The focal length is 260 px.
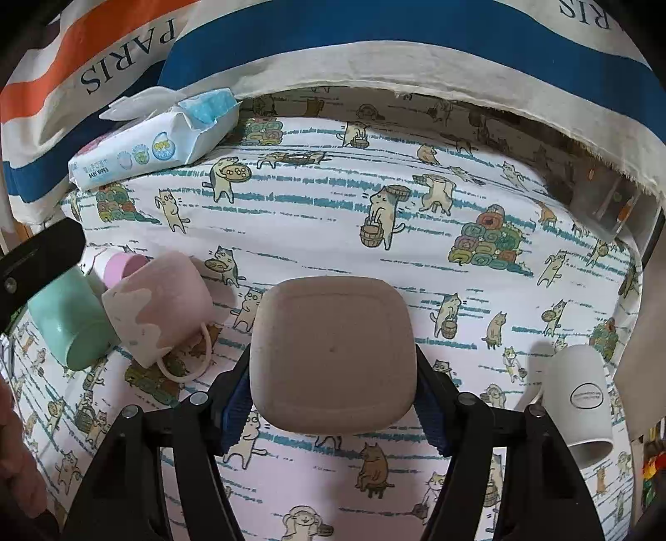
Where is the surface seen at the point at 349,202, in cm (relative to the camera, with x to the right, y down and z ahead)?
(1.3, -5.9, 18.7)

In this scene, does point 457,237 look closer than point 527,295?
Yes

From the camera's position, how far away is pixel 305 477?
14.5cm

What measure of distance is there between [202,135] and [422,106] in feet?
0.838

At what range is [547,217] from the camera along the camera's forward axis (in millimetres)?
166

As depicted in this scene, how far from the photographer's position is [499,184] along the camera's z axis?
0.646ft

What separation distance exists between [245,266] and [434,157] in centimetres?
22.2

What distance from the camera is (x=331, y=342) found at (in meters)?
0.093

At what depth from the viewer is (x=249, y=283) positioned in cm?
26.2

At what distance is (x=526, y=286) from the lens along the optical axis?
0.714 ft

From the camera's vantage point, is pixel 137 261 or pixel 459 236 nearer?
pixel 459 236

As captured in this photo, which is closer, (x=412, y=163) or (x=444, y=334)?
(x=412, y=163)

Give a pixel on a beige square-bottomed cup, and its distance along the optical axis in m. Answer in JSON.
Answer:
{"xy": [333, 354], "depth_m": 0.091}

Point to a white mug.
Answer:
(583, 400)

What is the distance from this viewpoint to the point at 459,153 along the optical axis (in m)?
0.228

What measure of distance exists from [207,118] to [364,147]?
0.154 m

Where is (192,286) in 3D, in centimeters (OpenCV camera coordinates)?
(-12.0, 0.5, 19.6)

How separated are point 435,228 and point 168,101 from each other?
289mm

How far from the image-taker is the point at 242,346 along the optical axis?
231 millimetres
